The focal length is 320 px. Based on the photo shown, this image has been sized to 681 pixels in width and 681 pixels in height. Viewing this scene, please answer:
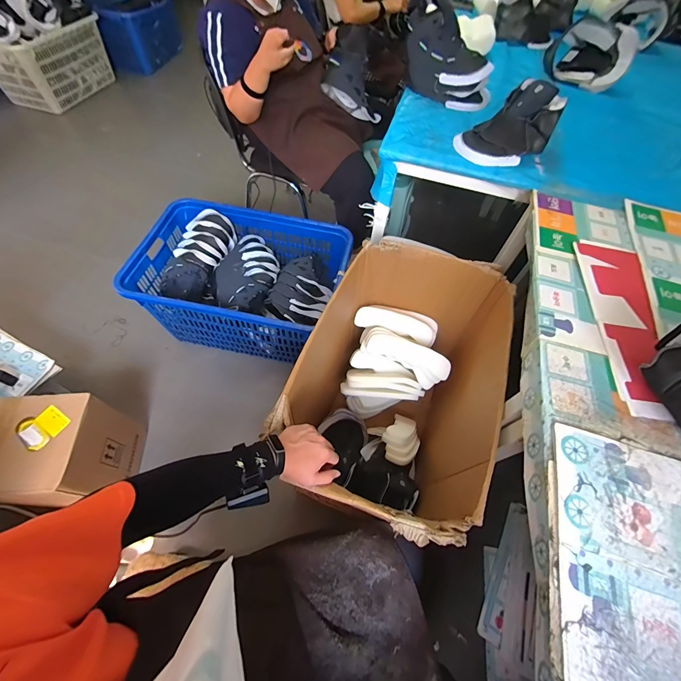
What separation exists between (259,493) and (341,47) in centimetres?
145.9

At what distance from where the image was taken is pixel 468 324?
1.071 meters

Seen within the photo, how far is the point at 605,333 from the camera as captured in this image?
0.605m

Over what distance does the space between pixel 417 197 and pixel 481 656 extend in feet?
7.730

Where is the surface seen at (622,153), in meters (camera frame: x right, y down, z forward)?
(0.844, -0.560, 0.963)

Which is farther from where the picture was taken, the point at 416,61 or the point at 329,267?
the point at 329,267

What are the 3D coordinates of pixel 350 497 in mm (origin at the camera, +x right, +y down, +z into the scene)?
(18, 286, 585)

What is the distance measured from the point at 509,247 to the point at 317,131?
868mm

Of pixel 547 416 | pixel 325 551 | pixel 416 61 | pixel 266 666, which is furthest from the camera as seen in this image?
pixel 416 61

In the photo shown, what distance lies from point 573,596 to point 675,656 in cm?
11.6

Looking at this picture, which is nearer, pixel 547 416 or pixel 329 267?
pixel 547 416

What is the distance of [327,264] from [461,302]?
0.596m

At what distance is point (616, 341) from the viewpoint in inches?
23.56

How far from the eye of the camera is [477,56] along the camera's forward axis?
994 mm

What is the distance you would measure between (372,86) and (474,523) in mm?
2116

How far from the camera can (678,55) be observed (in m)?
1.449

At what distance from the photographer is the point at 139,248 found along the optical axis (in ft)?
3.786

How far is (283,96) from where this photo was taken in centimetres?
115.7

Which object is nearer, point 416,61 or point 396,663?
point 396,663

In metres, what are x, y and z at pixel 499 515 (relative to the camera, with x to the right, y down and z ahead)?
(0.560, 0.615, 1.132)

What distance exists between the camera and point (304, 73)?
1186 millimetres

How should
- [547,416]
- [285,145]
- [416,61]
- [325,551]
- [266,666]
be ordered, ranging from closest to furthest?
[266,666], [547,416], [325,551], [416,61], [285,145]

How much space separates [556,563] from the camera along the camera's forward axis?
1.338ft
